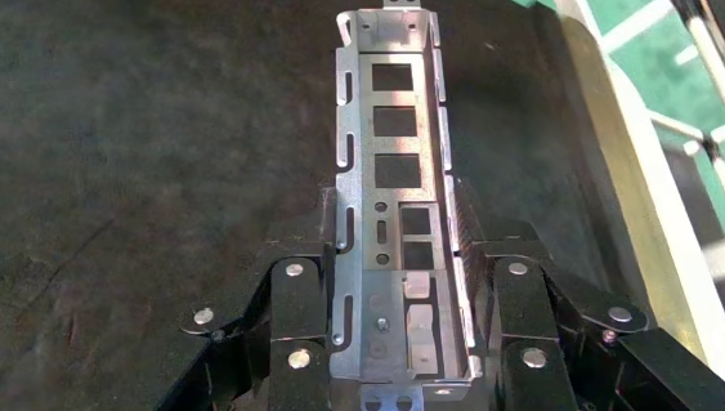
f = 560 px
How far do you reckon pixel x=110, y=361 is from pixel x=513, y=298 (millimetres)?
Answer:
Looks like 115 mm.
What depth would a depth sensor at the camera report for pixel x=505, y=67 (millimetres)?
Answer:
Roughly 342 mm from the viewpoint.
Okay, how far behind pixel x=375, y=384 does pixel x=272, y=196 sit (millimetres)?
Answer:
Close to 78 mm.
